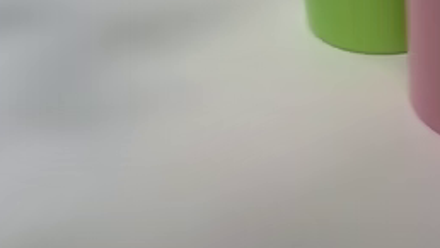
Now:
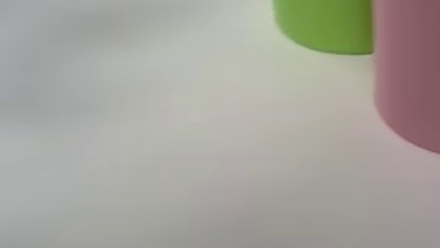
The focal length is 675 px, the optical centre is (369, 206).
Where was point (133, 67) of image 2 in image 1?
[166, 72]
